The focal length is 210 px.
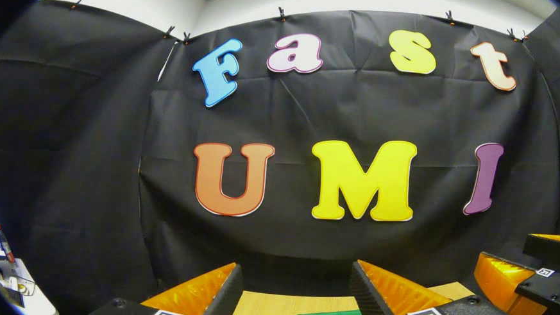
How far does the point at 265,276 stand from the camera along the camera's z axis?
592 mm

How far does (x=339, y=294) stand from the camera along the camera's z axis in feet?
1.84

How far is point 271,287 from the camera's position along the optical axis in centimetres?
58.6

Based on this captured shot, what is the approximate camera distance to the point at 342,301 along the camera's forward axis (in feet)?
1.63
